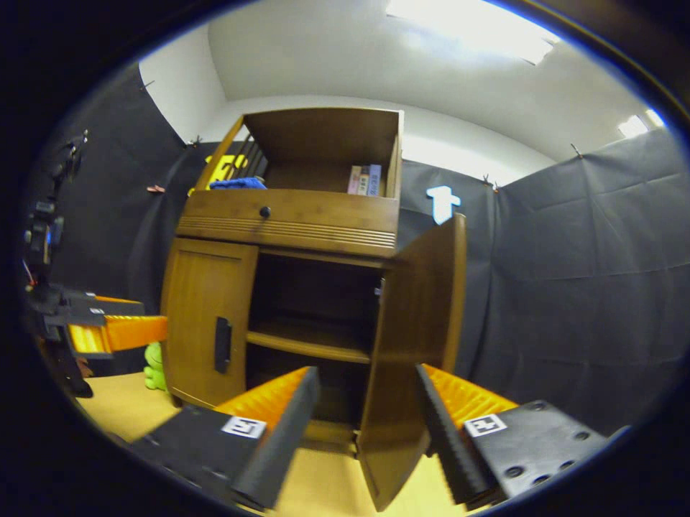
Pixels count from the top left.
Tell me how far it is between the dark vertical handle at (222, 344) and the spot at pixel (354, 258).
roughly 13.9 in

How far back from the lens is the spot at pixel (522, 237)?
32.4 in, roughly.

In this picture, how far from the camera is the dark vertical handle at (222, 344)?
Estimated at 16.2 in.

